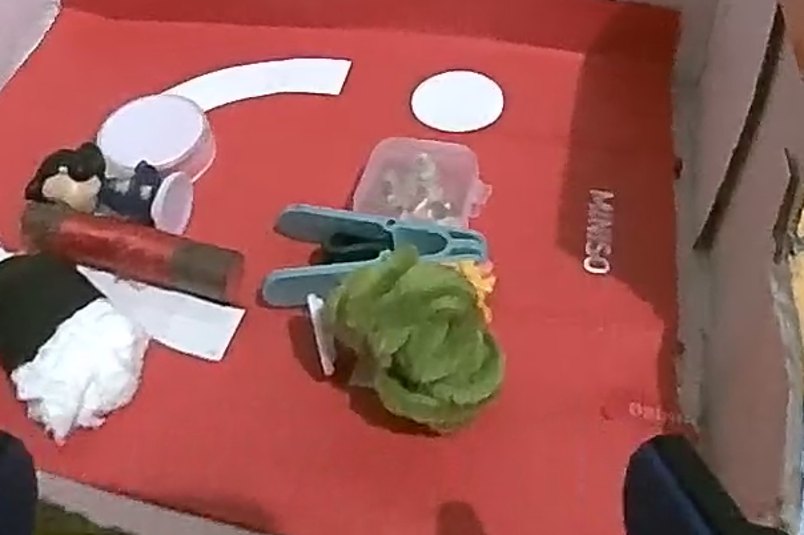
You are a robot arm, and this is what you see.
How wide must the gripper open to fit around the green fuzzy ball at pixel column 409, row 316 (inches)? roughly 1.2 inches
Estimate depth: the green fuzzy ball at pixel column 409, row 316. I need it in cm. roughly 17.6 centimeters
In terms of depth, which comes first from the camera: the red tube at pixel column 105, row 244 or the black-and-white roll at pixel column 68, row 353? the black-and-white roll
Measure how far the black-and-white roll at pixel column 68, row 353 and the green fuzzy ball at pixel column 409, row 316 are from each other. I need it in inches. roughly 3.3 inches
